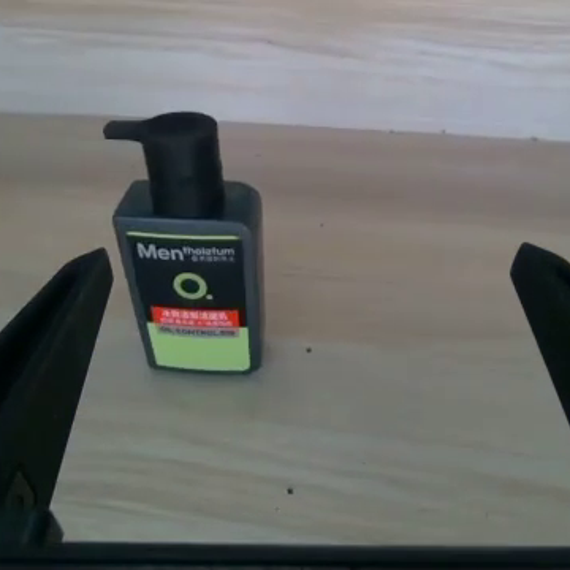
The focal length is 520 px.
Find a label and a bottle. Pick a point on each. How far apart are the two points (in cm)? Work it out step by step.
Label: pixel (187, 266), depth ~ 22.6 cm
Bottle: pixel (187, 214), depth ~ 20.7 cm
Difference in the image plane ~ 2.0 cm
Depth difference = 22.6 - 20.7 = 1.9 cm
Distance = sqrt(difference in the image plane**2 + depth difference**2) = sqrt(2.0**2 + 1.9**2) = 2.8 cm
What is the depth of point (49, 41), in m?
0.468
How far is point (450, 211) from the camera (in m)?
0.406
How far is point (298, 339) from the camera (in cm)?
30.4
